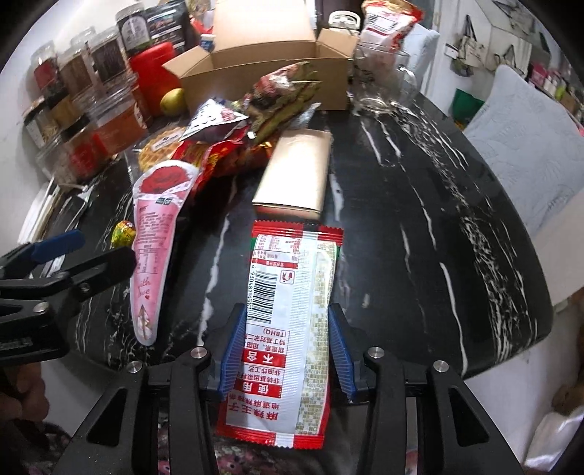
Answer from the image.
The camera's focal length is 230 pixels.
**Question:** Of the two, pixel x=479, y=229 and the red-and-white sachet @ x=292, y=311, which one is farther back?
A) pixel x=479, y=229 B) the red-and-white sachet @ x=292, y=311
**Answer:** A

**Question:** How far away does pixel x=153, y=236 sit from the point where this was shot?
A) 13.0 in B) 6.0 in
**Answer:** B

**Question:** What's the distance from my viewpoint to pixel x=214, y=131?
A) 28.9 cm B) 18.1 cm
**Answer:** B

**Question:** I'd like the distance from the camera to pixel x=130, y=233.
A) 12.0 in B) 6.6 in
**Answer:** B

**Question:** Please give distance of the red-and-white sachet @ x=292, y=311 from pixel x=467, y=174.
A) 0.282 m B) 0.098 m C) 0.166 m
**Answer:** A

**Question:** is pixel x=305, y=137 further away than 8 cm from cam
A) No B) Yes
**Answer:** B

